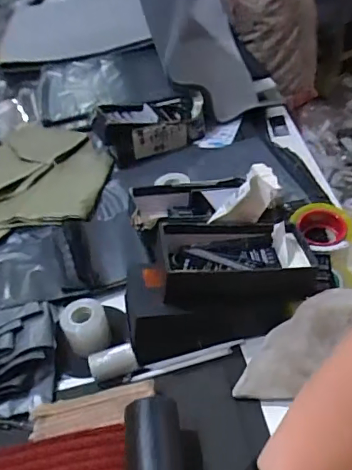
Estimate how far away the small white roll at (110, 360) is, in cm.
69.2
